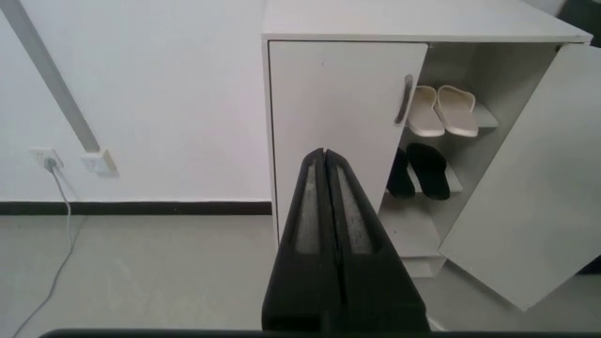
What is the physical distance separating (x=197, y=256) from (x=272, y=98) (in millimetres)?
781

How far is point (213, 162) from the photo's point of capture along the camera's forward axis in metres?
1.06

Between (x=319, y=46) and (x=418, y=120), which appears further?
(x=418, y=120)

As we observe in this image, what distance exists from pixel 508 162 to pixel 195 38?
0.80m

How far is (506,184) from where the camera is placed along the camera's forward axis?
0.71 metres

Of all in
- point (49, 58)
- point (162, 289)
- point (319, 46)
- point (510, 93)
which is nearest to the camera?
point (319, 46)

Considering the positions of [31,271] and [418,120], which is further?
[31,271]

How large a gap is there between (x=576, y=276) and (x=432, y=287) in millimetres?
539

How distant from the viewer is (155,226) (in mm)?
1190

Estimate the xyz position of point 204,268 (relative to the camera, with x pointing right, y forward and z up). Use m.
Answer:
(-0.331, 1.080, -0.338)

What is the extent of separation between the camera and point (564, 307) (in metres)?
1.04

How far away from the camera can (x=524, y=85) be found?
2.078 feet

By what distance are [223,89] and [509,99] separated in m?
0.71

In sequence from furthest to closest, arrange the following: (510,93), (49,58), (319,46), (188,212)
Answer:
(188,212), (49,58), (510,93), (319,46)

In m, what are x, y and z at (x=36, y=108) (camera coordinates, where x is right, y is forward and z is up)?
(-0.771, 0.903, 0.186)

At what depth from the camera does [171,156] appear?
3.392 ft

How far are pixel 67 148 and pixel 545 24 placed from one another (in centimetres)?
128.8

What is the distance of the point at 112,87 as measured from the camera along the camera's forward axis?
0.86 meters

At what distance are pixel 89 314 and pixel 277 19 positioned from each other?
1.04m

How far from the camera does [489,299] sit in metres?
1.04

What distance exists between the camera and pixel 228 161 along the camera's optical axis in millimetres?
1055

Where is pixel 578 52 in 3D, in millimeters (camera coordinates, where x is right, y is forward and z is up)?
(471, 515, 201)

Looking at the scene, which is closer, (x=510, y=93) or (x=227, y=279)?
(x=510, y=93)
